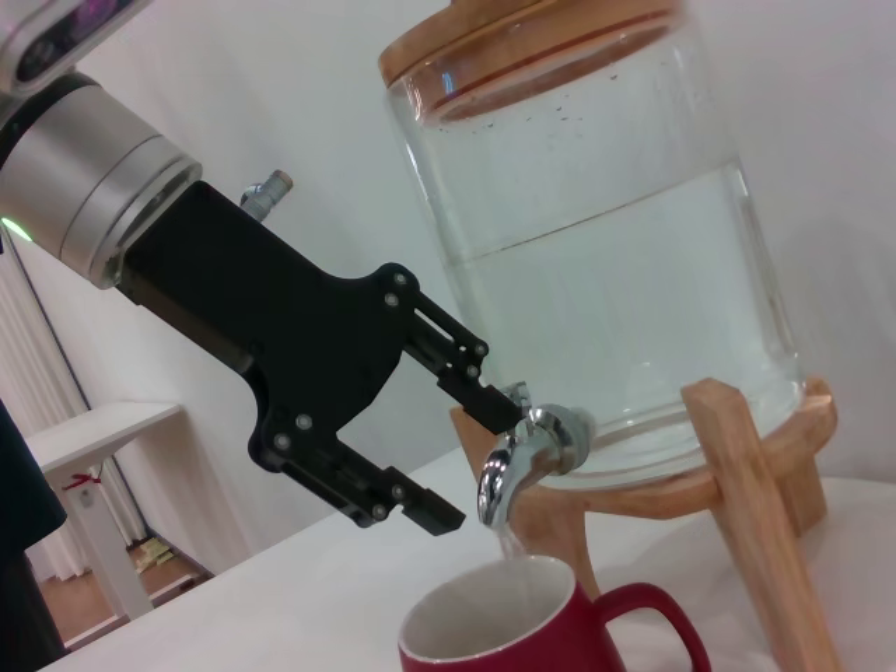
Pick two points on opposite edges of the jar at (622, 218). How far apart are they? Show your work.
True size ≈ 14.3 cm
Opposite edges: (451, 275), (744, 178)
Apparent size = √((744 − 451)² + (275 − 178)²) = 309 px
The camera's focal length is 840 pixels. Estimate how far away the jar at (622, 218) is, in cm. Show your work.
Distance from the camera = focal length × true size ÷ apparent size = 840 × 14.3 ÷ 309 = 38.9 cm
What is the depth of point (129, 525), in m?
2.935
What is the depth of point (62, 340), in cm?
291.7
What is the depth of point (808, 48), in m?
0.483
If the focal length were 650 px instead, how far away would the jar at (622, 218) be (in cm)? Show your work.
Distance from the camera = focal length × true size ÷ apparent size = 650 × 14.3 ÷ 309 = 30.1 cm
